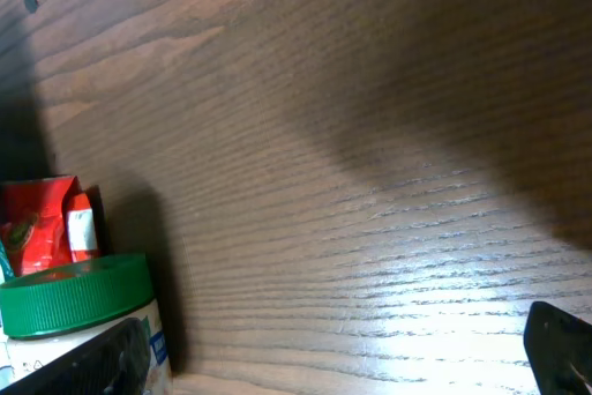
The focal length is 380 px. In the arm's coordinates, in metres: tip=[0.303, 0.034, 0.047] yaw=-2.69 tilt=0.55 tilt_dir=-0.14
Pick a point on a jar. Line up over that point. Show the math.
Jar: pixel (67, 302)
Spot straight below the gripper: (396, 276)
Gap right in the picture ≈ -0.136 m
Gap up in the picture ≈ -0.020 m
Picture right, in the arm's axes = (cos(yaw), sin(yaw)) = (cos(-2.69), sin(-2.69)) = (-0.900, -0.436)
Picture up, in the arm's axes = (-sin(yaw), cos(yaw)) = (0.436, -0.900)
Move = gap right * picture right + gap up * picture up = -0.136 * (-0.900, -0.436) + (-0.020) * (0.436, -0.900) = (0.114, 0.077) m
Goal = tip + move = (0.303, 0.034) + (0.114, 0.077) = (0.417, 0.111) m
Length of the move = sqrt(0.114^2 + 0.077^2) = 0.138 m
Already lined up (within 0.02 m)? 0.138 >= 0.02, so no
